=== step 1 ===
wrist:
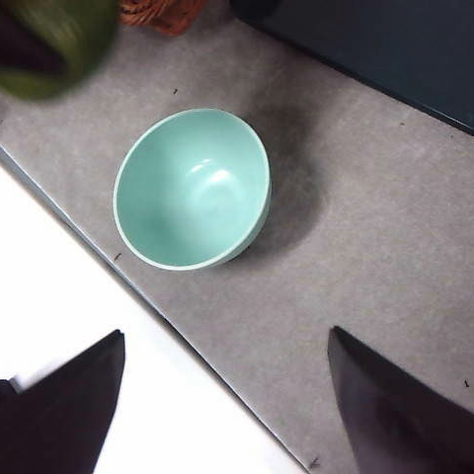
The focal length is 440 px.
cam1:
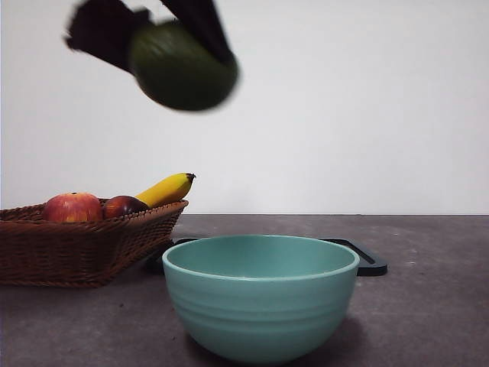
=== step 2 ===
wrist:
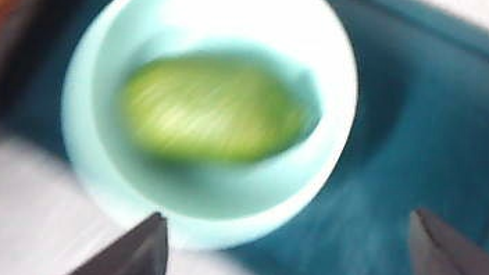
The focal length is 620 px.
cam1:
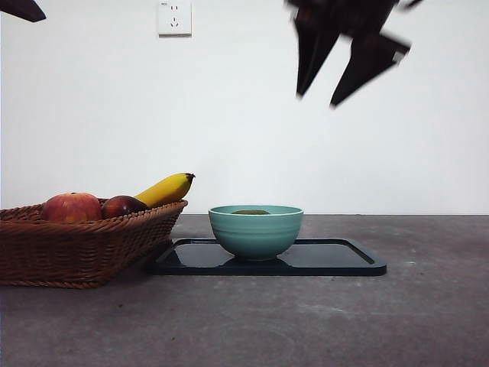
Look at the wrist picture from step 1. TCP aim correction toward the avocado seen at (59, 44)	left: 5.3 centimetres and up: 7.7 centimetres
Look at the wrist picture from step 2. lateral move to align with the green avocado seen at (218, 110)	left: 2.9 centimetres
